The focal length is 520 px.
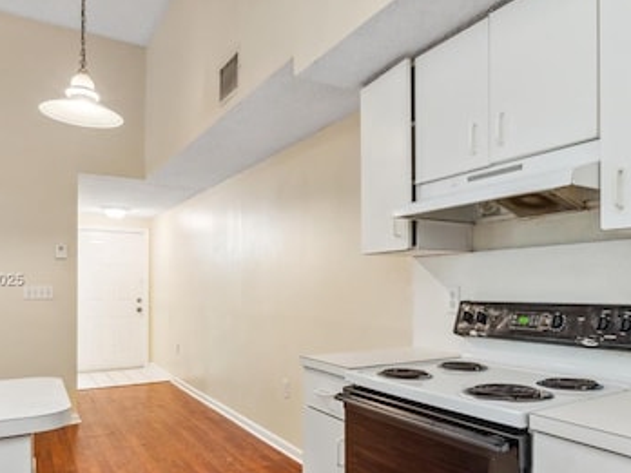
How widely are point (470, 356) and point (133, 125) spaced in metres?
4.17

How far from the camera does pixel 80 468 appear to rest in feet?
11.7

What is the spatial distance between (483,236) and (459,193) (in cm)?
45

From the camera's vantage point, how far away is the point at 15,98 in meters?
4.85

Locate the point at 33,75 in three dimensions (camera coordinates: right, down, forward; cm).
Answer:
(-240, -137, 492)

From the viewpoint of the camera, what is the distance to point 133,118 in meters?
5.22

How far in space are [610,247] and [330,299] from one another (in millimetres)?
1849

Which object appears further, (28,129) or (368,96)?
(28,129)

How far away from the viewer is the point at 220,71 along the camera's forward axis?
3.36 meters

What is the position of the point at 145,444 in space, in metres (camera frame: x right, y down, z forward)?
(-1.29, 1.62, 4.04)

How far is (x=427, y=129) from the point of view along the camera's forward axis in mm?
2069

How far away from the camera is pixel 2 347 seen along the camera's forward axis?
4606 mm

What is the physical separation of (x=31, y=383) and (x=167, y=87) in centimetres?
323

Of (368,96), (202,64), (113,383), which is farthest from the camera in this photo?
(113,383)

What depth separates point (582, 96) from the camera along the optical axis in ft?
4.82

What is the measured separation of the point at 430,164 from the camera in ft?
6.69

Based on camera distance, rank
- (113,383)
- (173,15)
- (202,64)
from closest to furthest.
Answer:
(202,64) → (173,15) → (113,383)

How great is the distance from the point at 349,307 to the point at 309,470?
1057mm

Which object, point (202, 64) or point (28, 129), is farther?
point (28, 129)

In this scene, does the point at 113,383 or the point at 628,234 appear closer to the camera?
the point at 628,234

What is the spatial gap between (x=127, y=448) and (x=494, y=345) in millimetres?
3108

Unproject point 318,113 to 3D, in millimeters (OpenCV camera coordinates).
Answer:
(37, -705, 3088)

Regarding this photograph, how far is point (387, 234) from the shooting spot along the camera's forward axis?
2.21 metres
